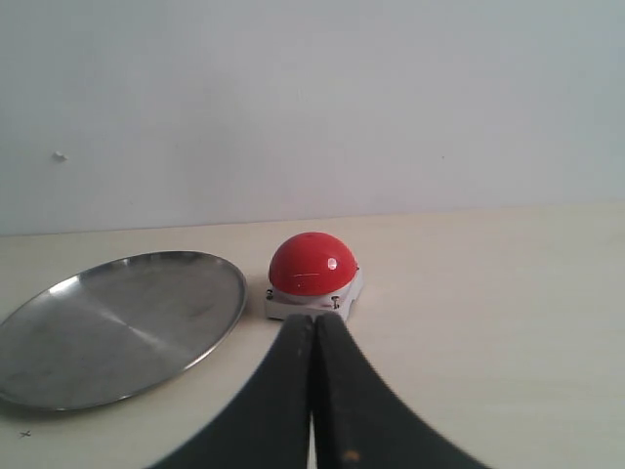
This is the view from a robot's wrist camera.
Based on this photo, what's the distance between the plate located at (x=59, y=342) and the point at (x=111, y=276)? Measure in cm. Roughly is fine.
about 12 centimetres

Give a pixel on a red button, and its distance along the optical axis in cm.
(x=312, y=265), 46 centimetres

